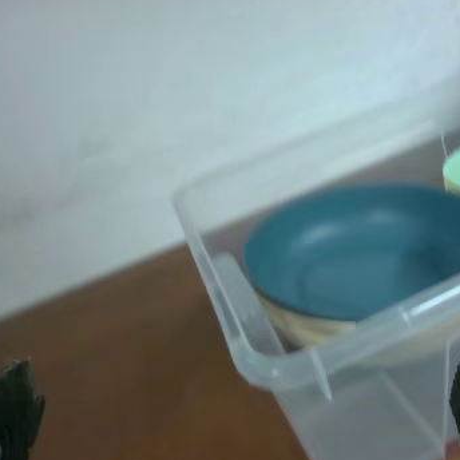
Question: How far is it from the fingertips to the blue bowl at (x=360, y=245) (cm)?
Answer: Distance is 34.3 centimeters.

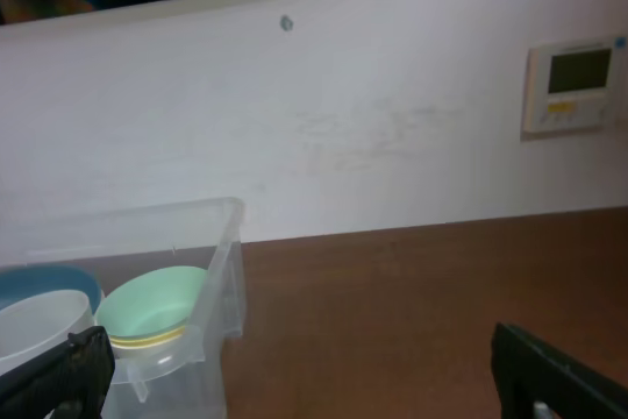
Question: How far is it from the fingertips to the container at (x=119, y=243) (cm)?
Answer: Distance is 42.9 centimeters.

